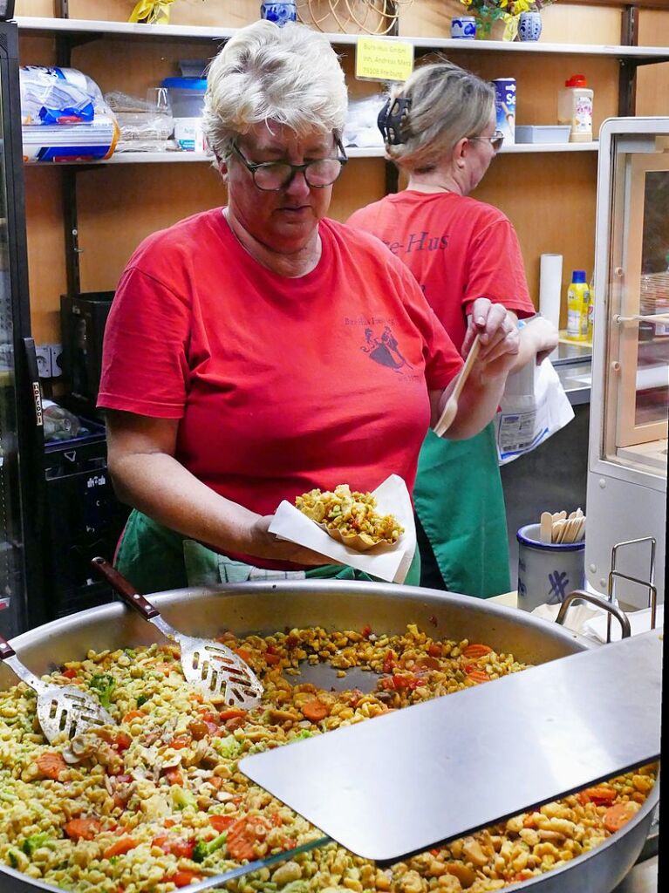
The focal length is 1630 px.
Question: In three-dimensional space, how far apart are the glass display case @ (629,361) and the slotted skimmer spoon @ (194,651)? Measure in centimeters. Round it. Digits only.
Answer: 102

Question: Range to the glass display case? Measure in centimeters. Round it. Digits only.
Answer: 268

Question: depth of the slotted skimmer spoon @ (194,651)
Measure in centimeters. Round it. Digits only.
Answer: 201

Question: Depth to the white paper liner, please. Measure in centimeters. Round it. Digits only.
Answer: 198

Question: What distance is there between the white paper liner @ (343,555) and the older woman serving food @ (273,338)? Measure in centimeters. Round it. Digits only.
Answer: 37

